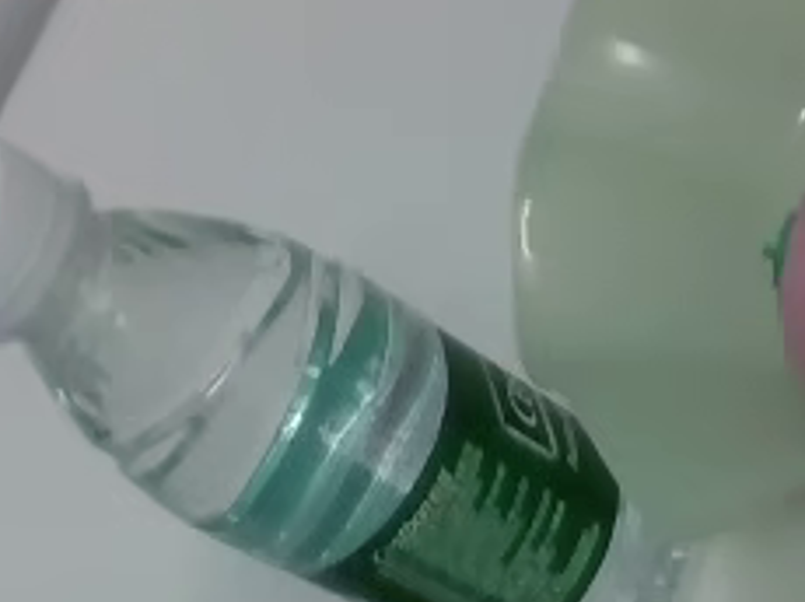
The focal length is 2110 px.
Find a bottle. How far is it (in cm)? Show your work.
Pixel: (260, 390)
Opposite edges: (225, 536), (356, 273)
Size in pixels = √((356 - 225)² + (536 - 273)²) = 294 px
True size ≈ 5.7 cm
Distance = focal length × true size / size in pixels = 2110 × 5.7 / 294 = 40.9 cm
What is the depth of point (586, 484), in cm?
44.2
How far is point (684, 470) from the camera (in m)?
0.42
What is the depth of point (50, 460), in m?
0.68
